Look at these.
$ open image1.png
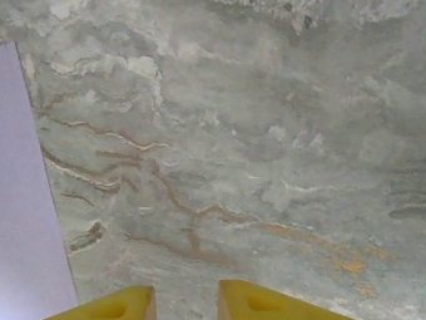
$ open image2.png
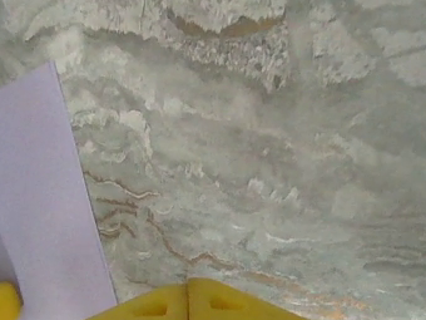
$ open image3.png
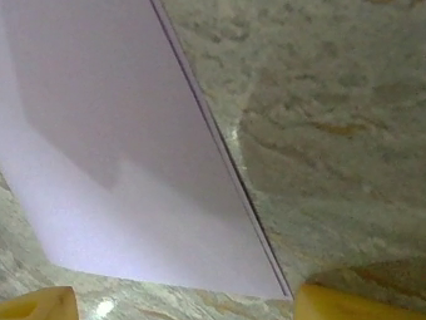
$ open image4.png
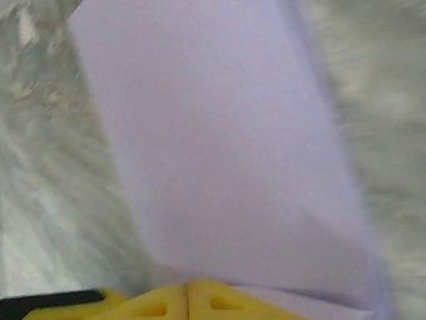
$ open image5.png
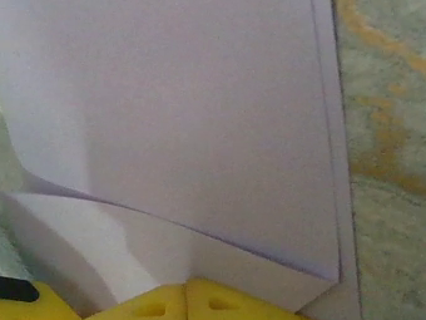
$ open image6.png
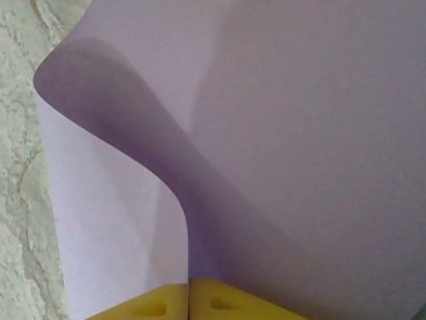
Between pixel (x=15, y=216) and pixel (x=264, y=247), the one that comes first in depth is pixel (x=264, y=247).
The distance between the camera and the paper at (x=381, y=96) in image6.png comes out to 8.0cm.
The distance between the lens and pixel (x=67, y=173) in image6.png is 13.4cm.
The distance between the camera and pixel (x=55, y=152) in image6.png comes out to 13.6cm.
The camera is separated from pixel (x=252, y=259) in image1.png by 15.0cm.
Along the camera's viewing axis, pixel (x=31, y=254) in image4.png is 29.8cm out.
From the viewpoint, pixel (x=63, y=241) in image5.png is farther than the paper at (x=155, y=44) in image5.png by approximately 5.1cm.
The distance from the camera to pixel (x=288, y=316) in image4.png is 7.9cm.
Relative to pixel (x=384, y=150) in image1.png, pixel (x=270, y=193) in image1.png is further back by 2.1cm.
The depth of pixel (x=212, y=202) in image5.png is 8.3cm.
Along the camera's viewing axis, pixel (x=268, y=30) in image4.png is 11.6cm out.
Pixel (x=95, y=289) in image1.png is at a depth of 19.5cm.
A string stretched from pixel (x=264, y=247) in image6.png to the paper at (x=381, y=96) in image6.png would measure 3.6cm.
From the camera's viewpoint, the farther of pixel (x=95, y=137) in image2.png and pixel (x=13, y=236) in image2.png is pixel (x=13, y=236) in image2.png.
